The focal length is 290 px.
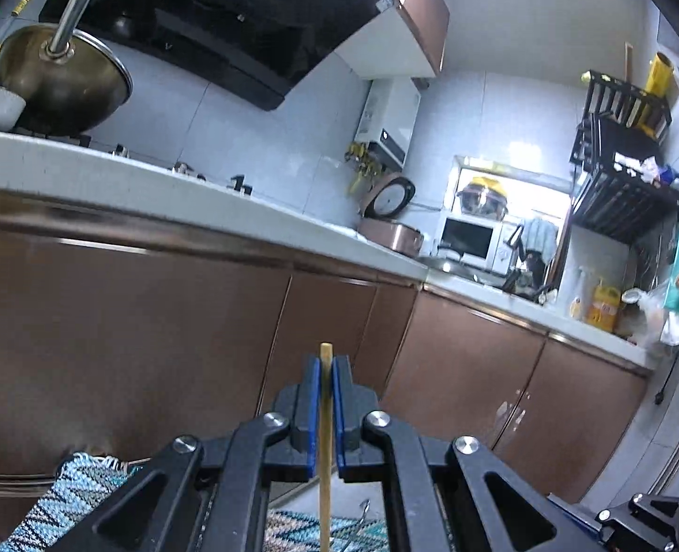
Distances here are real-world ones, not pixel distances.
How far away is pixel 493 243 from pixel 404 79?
96.6cm

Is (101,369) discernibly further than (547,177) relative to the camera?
No

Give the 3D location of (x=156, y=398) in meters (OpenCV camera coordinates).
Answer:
(-0.228, 0.152, 0.284)

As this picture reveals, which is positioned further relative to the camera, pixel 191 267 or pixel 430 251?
pixel 430 251

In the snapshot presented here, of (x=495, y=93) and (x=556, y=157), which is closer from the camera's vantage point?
(x=556, y=157)

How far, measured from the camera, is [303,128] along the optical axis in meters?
1.056

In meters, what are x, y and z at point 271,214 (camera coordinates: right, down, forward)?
(-0.085, -0.077, 0.349)

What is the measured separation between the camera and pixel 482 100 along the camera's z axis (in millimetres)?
1358

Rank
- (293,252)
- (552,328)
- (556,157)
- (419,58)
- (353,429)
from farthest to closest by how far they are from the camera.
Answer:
1. (556,157)
2. (419,58)
3. (552,328)
4. (293,252)
5. (353,429)

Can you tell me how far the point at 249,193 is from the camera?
682 millimetres

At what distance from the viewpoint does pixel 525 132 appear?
1.228m

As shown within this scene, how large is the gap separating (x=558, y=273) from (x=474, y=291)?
66.4cm

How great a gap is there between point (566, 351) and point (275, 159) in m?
1.175

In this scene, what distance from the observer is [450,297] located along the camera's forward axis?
0.865 metres

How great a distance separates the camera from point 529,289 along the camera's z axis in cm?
109.8

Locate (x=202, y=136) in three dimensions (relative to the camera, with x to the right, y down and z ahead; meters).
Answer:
(-0.416, -0.436, 0.743)

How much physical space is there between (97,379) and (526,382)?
0.979 meters

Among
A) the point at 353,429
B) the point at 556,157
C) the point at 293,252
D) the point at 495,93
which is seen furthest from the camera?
the point at 495,93

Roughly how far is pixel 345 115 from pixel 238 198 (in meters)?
1.140

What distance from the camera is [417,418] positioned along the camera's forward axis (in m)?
0.875

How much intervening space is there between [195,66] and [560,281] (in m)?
1.647

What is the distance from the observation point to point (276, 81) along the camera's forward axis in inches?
30.30

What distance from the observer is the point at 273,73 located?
2.411 feet
